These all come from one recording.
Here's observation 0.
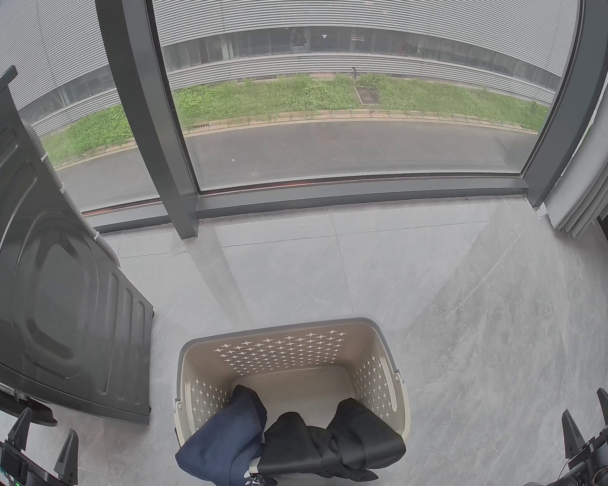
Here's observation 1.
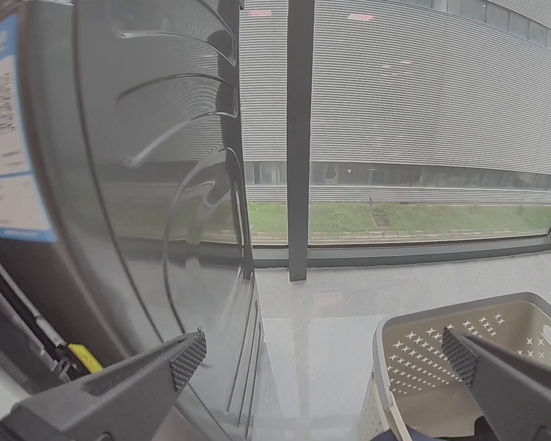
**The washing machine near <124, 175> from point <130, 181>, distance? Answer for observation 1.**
The actual distance between the washing machine near <124, 175> and point <130, 181> is close to 0.8 centimetres.

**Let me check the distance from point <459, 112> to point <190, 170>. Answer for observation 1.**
Going straight from point <459, 112> to point <190, 170> covers 96.8 centimetres.

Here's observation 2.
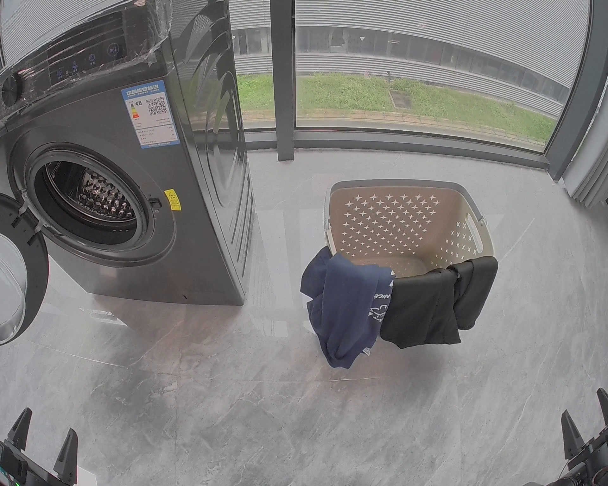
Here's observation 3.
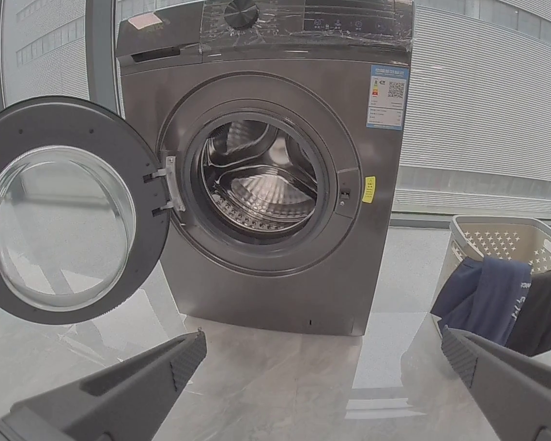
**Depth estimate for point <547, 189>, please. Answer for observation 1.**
From the look of it, point <547, 189> is 82.0 centimetres from the camera.

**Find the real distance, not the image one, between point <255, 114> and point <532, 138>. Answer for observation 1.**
The estimated distance from point <532, 138> to point <255, 114> is 119.4 centimetres.

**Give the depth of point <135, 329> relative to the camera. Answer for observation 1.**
The distance from the camera to point <135, 329> is 16.1 centimetres.

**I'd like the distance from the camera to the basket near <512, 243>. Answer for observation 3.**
Along the camera's viewing axis, the basket near <512, 243> is 60.9 centimetres out.

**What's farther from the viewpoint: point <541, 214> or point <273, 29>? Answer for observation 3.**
Comparing point <541, 214> with point <273, 29>, the object at greater depth is point <541, 214>.

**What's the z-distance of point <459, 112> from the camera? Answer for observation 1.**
The depth of point <459, 112> is 73.3 centimetres.

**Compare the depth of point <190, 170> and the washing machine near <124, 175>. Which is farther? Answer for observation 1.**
Between point <190, 170> and the washing machine near <124, 175>, the greater distance from the camera belongs to point <190, 170>.

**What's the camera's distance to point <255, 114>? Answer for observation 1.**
Seen from the camera, point <255, 114> lies at a depth of 78.2 centimetres.

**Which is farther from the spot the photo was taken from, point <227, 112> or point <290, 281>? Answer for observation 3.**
Checking point <227, 112> against point <290, 281>, the farther from the camera turns out to be point <290, 281>.

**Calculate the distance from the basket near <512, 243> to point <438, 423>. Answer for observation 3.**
The basket near <512, 243> and point <438, 423> sit about 60.7 centimetres from each other.

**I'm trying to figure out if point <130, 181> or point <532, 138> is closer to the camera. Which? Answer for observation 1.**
In the depth comparison of point <130, 181> and point <532, 138>, the closer one is point <130, 181>.

